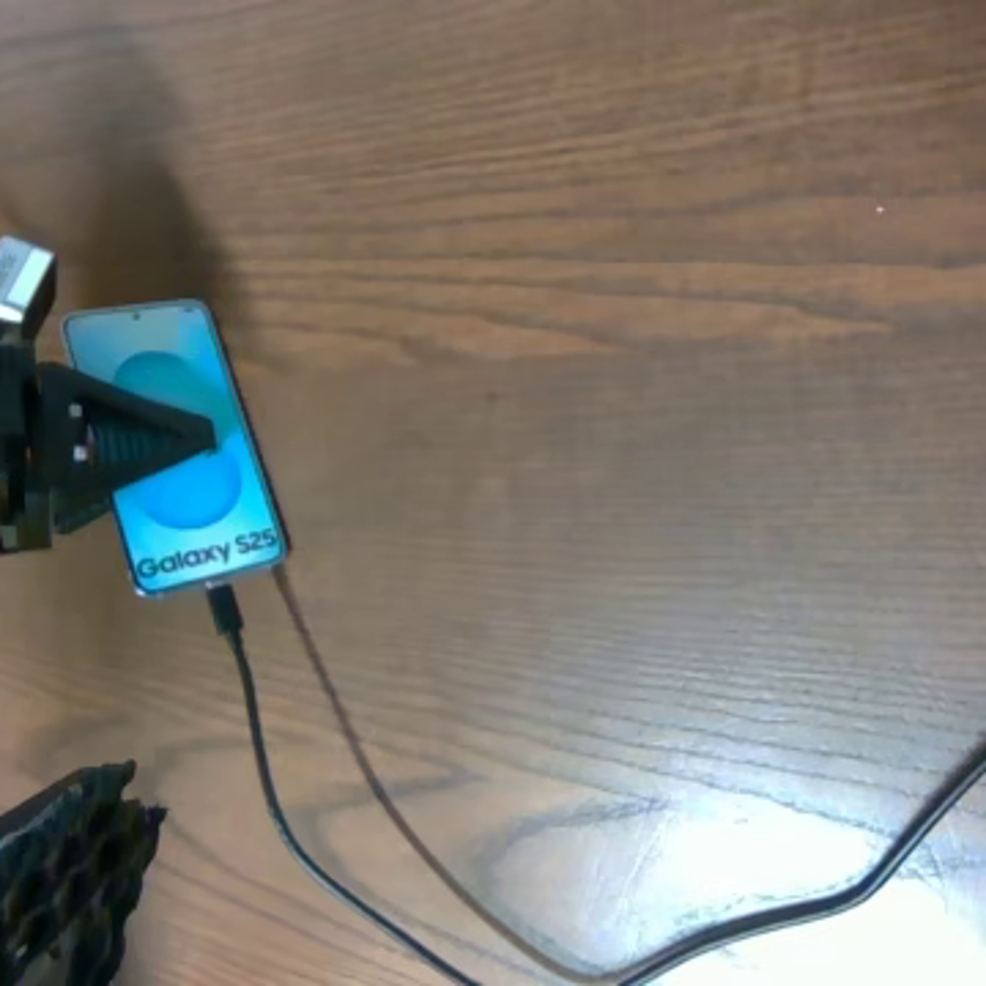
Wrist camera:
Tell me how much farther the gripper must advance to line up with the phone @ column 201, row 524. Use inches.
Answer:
11.7 in
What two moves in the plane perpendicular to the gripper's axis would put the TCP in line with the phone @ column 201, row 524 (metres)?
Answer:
left: 0.161 m / down: 0.116 m
